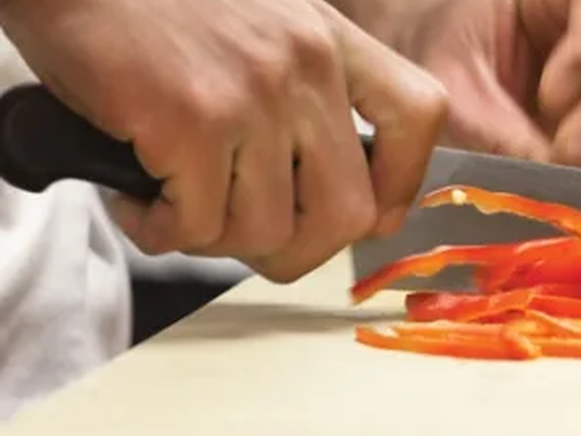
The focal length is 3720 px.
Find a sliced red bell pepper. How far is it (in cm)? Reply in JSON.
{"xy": [458, 258], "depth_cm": 139.3}
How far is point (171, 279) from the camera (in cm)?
159.3
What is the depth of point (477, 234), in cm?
143.6
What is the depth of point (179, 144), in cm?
127.2
